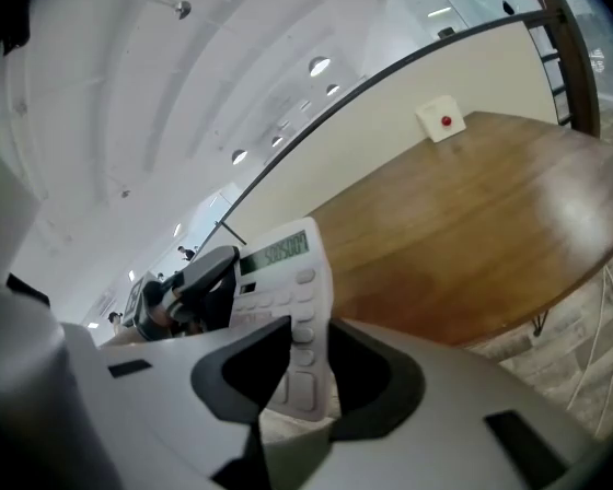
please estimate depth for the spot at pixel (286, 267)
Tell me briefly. Maybe 5.2 in.
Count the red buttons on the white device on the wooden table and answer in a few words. One red button
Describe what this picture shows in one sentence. A gripper with black fingertips holds a light-coloured calculator beside a glossy brown wooden table, with a white ceiling and round lights in the background.
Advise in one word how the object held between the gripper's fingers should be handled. Gently
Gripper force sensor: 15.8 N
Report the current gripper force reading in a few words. 15.8 N
